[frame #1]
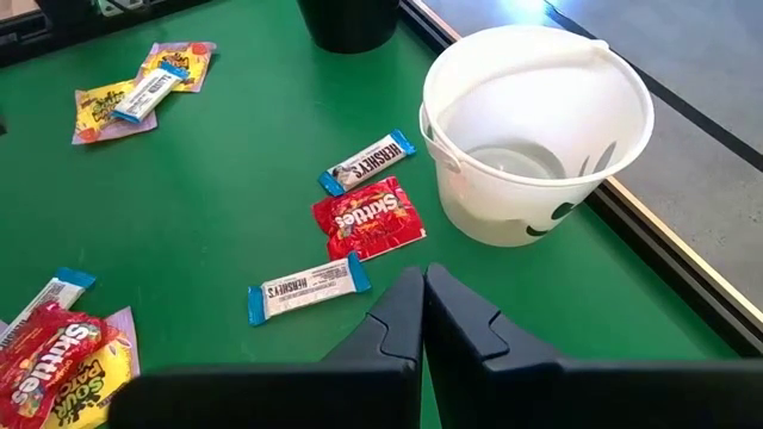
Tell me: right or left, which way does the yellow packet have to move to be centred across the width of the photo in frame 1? right
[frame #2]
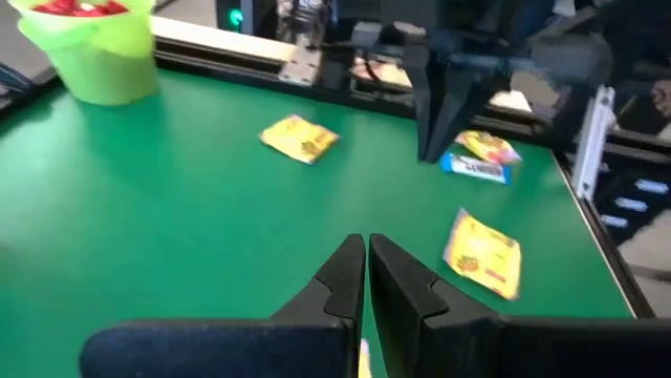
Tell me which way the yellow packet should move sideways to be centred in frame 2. left
